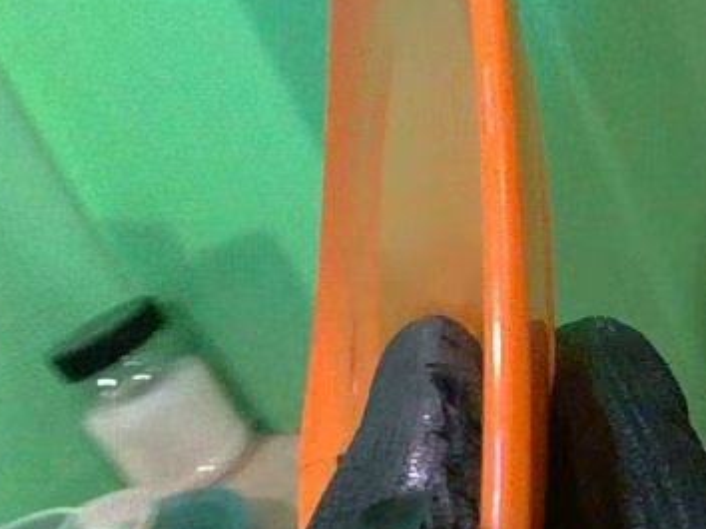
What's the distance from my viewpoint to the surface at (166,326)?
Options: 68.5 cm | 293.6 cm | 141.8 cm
68.5 cm

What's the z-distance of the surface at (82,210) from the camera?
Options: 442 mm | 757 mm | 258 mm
757 mm

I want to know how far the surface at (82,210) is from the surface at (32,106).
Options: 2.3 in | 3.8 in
3.8 in

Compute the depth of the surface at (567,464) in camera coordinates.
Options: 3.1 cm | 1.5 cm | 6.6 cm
6.6 cm

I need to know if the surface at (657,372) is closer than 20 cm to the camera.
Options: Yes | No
Yes

